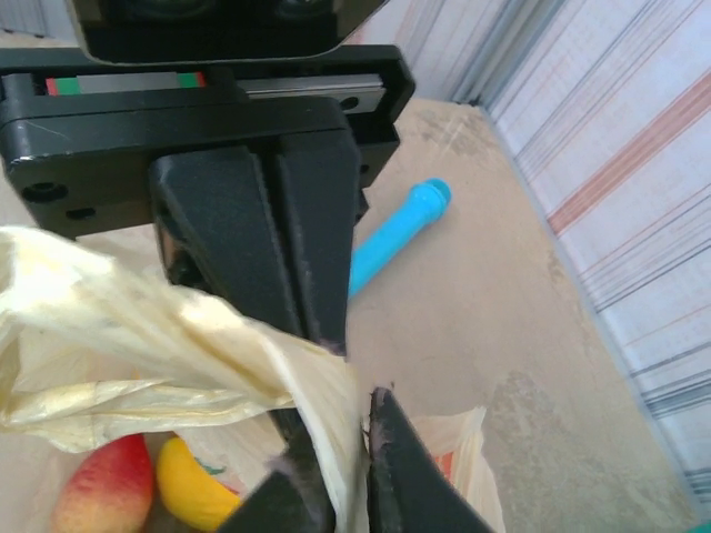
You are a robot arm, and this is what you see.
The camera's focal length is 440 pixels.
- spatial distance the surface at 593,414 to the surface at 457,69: 578 millimeters
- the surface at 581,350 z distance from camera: 505 millimeters
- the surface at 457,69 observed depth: 749 millimeters
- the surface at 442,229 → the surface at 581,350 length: 214 millimeters
